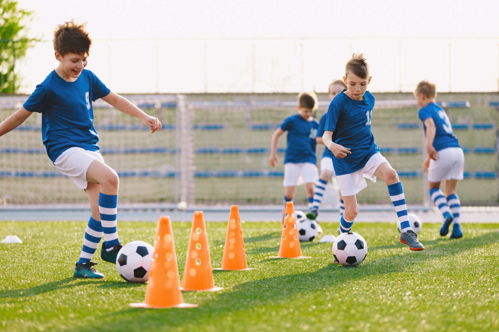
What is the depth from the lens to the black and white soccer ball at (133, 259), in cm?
597.3
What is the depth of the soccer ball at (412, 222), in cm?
1181.2
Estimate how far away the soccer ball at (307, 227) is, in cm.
1059.4
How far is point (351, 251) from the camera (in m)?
7.23
